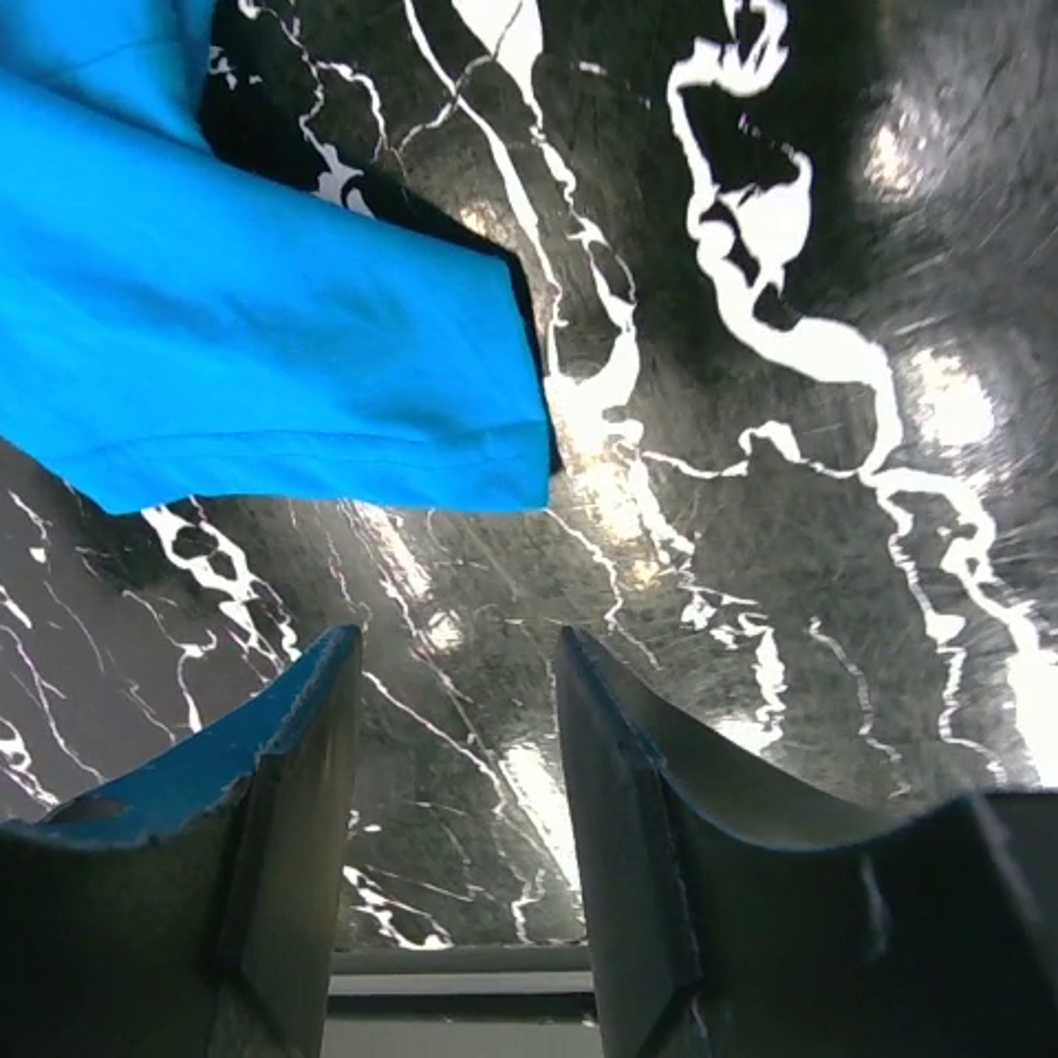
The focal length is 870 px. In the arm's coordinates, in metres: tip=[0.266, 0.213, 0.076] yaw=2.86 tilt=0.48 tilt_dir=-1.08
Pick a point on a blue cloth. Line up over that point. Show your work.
Blue cloth: at (5, 236)
Spot straight below the gripper: (549, 495)
Offset right in the picture ≈ -0.112 m
Offset up in the picture ≈ 0.056 m
Picture right, in the arm's axes = (cos(yaw), sin(yaw)) = (cos(2.86), sin(2.86)) = (-0.961, 0.278)
Picture up, in the arm's axes = (-sin(yaw), cos(yaw)) = (-0.278, -0.961)
Move = offset right · picture right + offset up · picture up = -0.112 · (-0.961, 0.278) + 0.056 · (-0.278, -0.961) = (0.092, -0.085) m
New position = tip + move = (0.266, 0.213) + (0.092, -0.085) = (0.358, 0.128) m
Distance to move = √(0.092² + (-0.085)²) = 0.125 m
Lined up before moving (within 0.02 m)? 0.125 ≥ 0.02, so no
